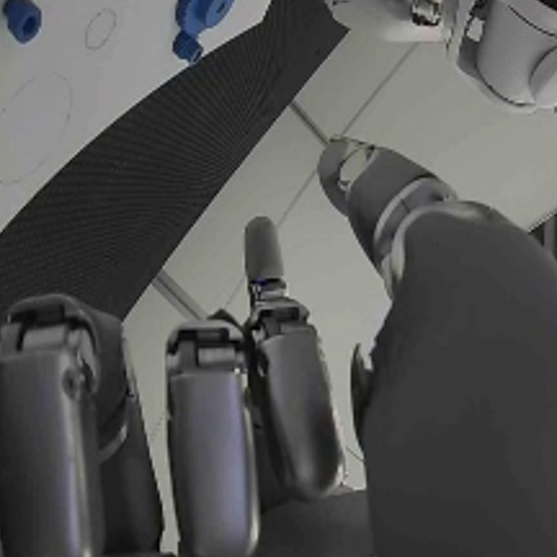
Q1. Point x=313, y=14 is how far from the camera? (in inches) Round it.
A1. About 24 inches from the camera.

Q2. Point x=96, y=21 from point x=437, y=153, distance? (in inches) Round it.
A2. It's about 55 inches.

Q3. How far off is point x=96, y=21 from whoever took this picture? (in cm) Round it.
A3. 18 centimetres, roughly.

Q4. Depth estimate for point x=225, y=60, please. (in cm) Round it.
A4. About 43 centimetres.

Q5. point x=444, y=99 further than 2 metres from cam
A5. No

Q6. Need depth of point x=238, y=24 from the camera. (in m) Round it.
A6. The depth is 0.37 metres.

